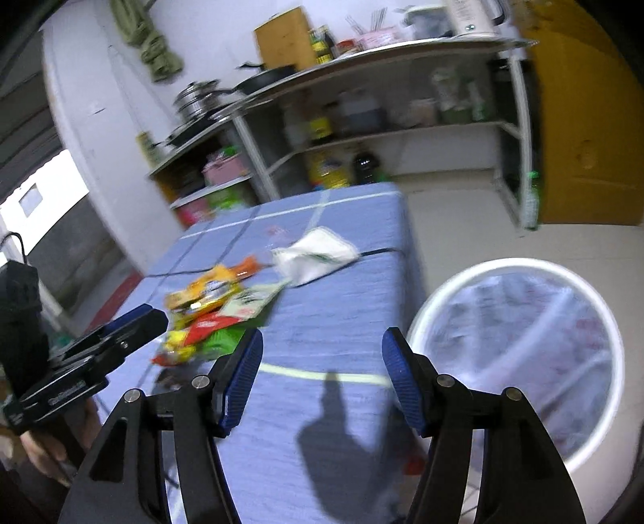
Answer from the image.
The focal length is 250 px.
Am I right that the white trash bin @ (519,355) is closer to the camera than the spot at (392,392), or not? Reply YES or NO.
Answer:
NO
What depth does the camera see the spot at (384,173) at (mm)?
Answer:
about 1137 mm
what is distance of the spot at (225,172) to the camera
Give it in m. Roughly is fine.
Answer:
about 0.97 m
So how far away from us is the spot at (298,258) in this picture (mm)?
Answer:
about 274 mm
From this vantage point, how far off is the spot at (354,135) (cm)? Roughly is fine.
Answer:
about 99 cm
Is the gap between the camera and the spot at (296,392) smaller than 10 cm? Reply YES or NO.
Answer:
NO
